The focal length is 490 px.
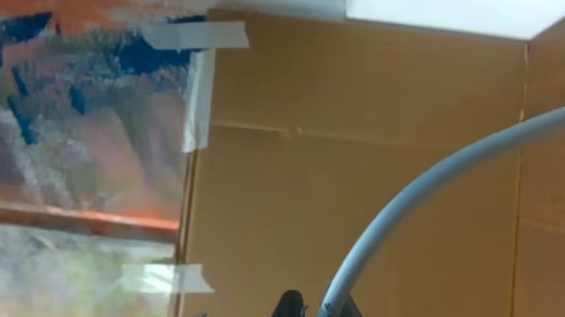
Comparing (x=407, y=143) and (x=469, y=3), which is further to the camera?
(x=407, y=143)

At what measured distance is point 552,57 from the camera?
797mm

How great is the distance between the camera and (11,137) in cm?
89.1

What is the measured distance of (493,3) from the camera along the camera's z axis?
2.552 feet

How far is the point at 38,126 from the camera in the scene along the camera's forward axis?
89.3cm

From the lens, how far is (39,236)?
0.876m

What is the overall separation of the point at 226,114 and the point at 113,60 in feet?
0.760

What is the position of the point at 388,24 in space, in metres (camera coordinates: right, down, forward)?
(0.200, -0.253, 0.907)

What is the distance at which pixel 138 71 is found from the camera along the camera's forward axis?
2.962 ft

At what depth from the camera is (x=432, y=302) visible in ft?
2.808

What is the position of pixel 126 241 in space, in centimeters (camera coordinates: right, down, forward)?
(-27.4, 14.6, 87.5)

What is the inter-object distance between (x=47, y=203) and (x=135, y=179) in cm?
16.1

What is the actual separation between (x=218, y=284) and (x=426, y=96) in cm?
50.6

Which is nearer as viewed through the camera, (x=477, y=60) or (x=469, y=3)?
(x=469, y=3)

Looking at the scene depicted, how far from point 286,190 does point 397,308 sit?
11.27 inches

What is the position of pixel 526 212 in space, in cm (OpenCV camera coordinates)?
(42.6, 9.4, 83.3)

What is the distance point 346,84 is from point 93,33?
1.565 ft

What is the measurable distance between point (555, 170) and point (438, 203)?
20.1cm

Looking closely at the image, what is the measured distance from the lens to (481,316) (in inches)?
33.58

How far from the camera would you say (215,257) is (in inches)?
34.22
